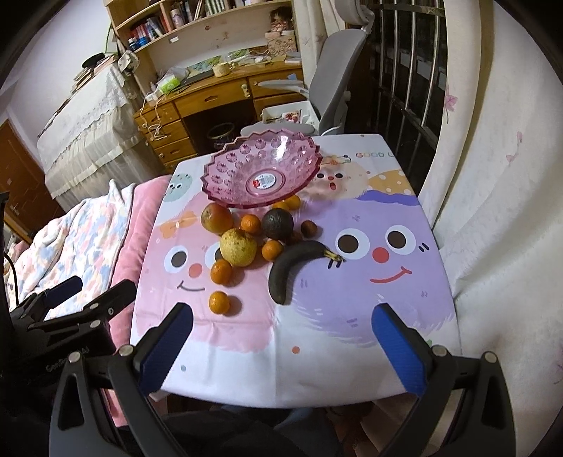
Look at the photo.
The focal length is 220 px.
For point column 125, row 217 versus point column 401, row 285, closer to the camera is point column 401, row 285.
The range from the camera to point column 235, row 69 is 1036 millimeters.
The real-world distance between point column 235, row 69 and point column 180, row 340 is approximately 1516 millimeters.
